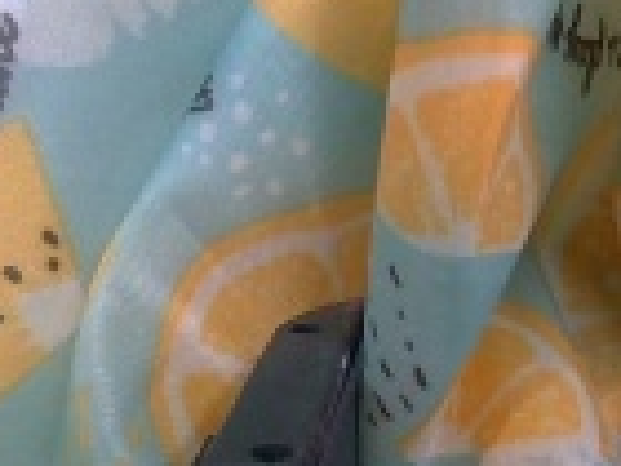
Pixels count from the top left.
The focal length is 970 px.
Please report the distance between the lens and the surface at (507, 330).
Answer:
~9.4 cm
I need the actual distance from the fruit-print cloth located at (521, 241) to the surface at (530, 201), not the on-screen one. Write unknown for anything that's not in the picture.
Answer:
~0.4 cm
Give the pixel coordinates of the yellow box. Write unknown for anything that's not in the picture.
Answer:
unknown
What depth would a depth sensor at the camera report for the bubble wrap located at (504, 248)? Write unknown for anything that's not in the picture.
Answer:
unknown
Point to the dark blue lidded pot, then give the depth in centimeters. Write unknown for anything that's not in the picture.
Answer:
unknown
